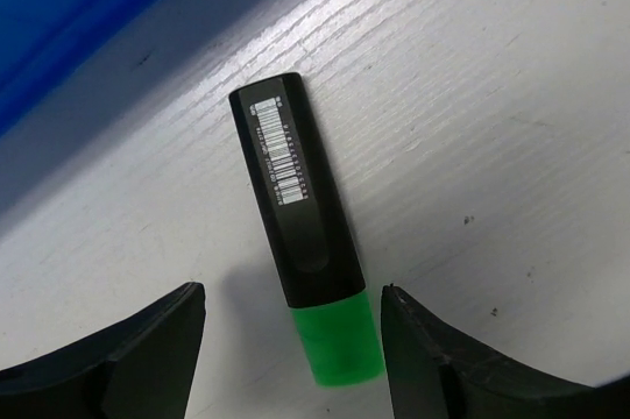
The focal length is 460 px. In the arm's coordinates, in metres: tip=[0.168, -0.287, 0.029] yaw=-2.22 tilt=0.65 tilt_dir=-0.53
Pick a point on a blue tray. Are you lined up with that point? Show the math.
Blue tray: pixel (25, 20)
Where the gripper would land, going straight down: (291, 291)
Error right in the image ≈ -0.063 m
Error up in the image ≈ 0.080 m
Image right, in the arm's axes = (cos(yaw), sin(yaw)) = (cos(-2.22), sin(-2.22)) = (-0.605, -0.797)
Image up, in the arm's axes = (-sin(yaw), cos(yaw)) = (0.797, -0.605)
Move = error right · image right + error up · image up = -0.063 · (-0.605, -0.797) + 0.080 · (0.797, -0.605) = (0.102, 0.002) m
Target = tip + move = (0.168, -0.287) + (0.102, 0.002) = (0.270, -0.285) m
Distance to move = √(0.102² + 0.002²) = 0.102 m
Lined up (within 0.02 m)? 0.102 ≥ 0.02, so no
